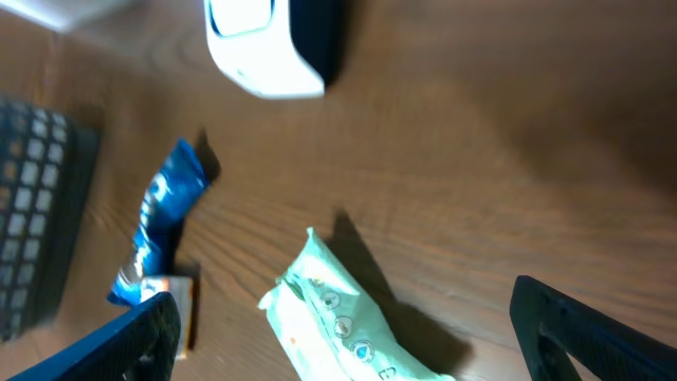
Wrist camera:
I want to know how far the surface at <139, 240> is from the camera.
It's about 13.2 in away.

How far apart are the surface at <139, 240> and the surface at <205, 217> in real space, point to point?
approx 2.7 in

Checking: how far is the surface at <280, 293> from the surface at <454, 133>?
About 5.8 in.

Report the depth value at the surface at <428, 236>.
The depth is 8.0 in.

Tell me the distance from the viewpoint to the surface at <454, 133>.
Approximately 8.0 in.

what depth is the surface at <376, 269> at
It's 8.7 in away.

What's the distance from my viewpoint to the surface at <52, 177>?
Maybe 19.0 in.

